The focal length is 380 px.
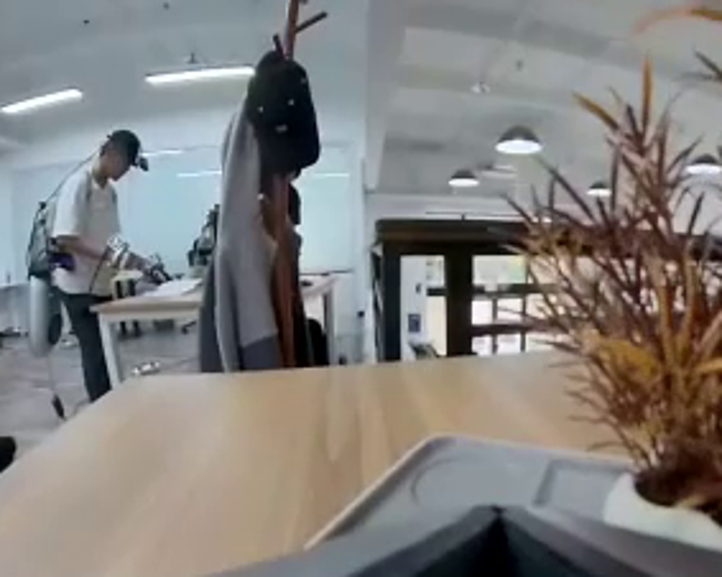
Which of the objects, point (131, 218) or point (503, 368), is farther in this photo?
point (131, 218)

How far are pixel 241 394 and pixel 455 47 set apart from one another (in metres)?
4.909

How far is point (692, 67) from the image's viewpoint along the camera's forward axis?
3.421m

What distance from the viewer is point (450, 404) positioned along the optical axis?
48.0 centimetres

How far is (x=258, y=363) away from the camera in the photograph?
96.2 centimetres

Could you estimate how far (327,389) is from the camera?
572 mm

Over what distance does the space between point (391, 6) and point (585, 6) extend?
119.10 inches

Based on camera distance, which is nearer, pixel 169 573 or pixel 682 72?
pixel 169 573

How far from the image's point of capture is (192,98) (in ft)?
15.781

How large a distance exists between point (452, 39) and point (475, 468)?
4.956m

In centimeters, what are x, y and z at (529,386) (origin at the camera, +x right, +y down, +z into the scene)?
(24.3, 14.6, 51.6)

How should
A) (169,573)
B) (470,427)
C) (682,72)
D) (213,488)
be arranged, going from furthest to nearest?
(682,72), (470,427), (213,488), (169,573)

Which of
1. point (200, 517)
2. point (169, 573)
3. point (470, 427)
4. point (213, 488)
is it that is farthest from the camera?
point (470, 427)

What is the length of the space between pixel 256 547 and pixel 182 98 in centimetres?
569.6

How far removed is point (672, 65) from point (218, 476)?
5898mm

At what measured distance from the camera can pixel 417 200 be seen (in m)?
6.878

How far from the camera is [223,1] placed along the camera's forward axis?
3717 millimetres

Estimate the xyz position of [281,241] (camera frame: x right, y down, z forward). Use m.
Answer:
(-0.201, -0.119, 1.012)

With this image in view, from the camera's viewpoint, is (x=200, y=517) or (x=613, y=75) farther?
(x=613, y=75)

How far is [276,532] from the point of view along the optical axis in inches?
10.39

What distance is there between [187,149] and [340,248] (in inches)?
95.69

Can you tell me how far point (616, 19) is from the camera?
3.196 metres

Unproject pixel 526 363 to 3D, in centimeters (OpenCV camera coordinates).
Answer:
(28.9, 13.4, 62.8)
